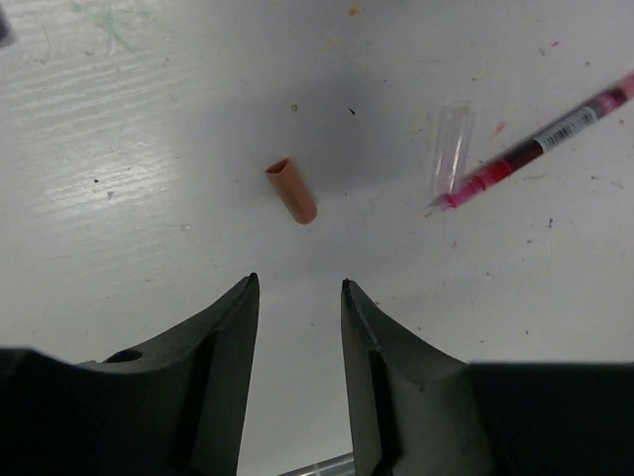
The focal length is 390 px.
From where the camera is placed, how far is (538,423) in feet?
0.103

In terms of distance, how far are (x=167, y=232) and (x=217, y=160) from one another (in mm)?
43

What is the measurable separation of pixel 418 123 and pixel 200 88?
3.82 inches

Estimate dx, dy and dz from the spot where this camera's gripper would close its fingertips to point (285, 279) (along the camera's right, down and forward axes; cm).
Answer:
(-1.0, 0.3, 6.1)

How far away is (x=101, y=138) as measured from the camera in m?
0.154

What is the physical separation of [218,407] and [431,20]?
0.528 feet

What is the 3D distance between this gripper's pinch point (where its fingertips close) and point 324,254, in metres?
0.059

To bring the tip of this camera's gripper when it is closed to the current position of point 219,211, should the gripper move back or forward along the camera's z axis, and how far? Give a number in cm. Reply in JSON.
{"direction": "forward", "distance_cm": 3.2}

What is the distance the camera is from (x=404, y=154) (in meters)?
0.186

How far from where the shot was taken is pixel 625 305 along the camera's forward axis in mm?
291

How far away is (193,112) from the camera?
0.514 feet

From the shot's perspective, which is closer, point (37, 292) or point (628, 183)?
point (37, 292)

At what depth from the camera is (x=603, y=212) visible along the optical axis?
0.770 ft

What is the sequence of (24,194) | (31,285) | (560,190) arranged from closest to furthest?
(24,194) < (31,285) < (560,190)

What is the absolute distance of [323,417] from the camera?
284 millimetres

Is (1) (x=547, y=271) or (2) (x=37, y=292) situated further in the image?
(1) (x=547, y=271)

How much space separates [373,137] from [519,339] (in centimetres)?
20.3

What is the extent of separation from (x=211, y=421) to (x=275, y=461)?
0.258 meters

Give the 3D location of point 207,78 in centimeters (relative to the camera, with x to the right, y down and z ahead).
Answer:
(-4.2, -6.3, 15.1)

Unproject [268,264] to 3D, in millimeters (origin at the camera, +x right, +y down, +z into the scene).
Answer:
(-24, 12, 203)

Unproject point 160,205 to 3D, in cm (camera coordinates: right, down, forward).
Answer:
(-7.0, -1.6, 17.4)

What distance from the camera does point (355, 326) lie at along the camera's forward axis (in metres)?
0.099

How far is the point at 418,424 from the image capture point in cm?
4.9

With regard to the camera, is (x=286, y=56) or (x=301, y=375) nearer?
(x=286, y=56)

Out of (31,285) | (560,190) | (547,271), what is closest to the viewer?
(31,285)

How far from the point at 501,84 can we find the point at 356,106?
7.0cm

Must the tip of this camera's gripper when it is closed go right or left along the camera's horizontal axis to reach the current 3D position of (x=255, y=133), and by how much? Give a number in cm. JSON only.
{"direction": "left", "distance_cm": 2.0}
